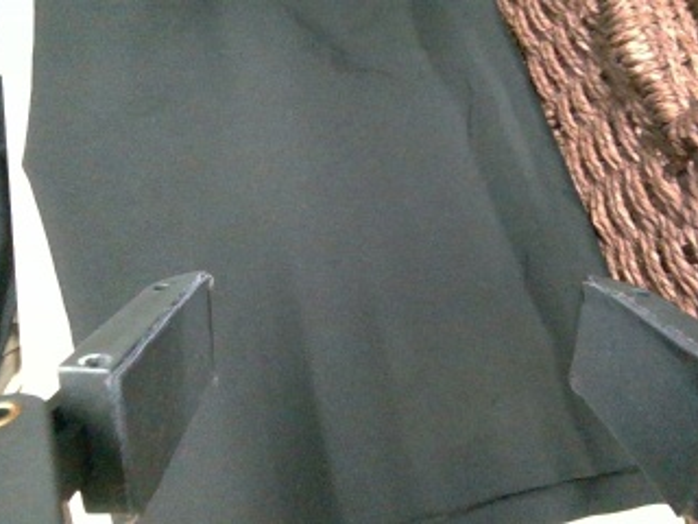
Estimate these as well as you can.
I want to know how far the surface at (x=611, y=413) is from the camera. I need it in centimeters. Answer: 8.6 cm
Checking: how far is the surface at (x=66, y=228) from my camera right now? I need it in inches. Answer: 7.0 in
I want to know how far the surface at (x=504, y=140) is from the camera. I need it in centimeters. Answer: 20.1 cm
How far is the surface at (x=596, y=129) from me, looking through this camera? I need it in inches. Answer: 7.7 in
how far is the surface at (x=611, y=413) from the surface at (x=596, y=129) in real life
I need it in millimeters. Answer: 148 mm
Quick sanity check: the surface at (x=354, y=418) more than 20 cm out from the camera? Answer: No
